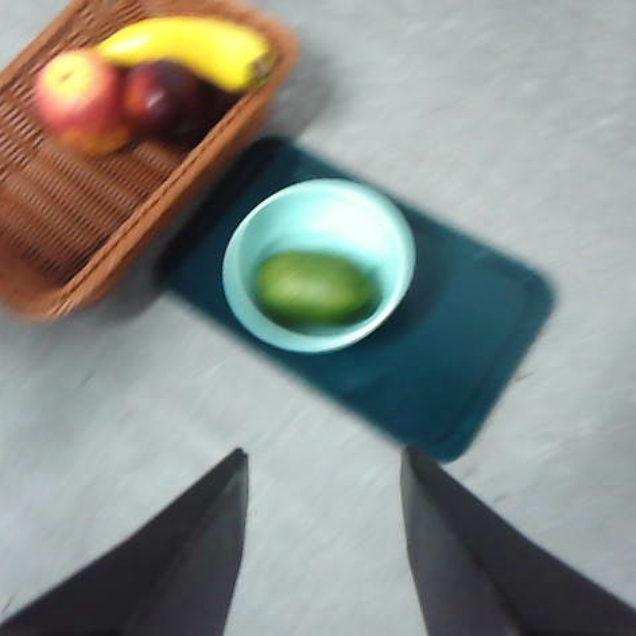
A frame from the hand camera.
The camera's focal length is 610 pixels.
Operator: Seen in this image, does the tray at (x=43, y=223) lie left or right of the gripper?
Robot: left
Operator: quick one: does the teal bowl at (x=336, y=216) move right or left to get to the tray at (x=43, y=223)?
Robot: left
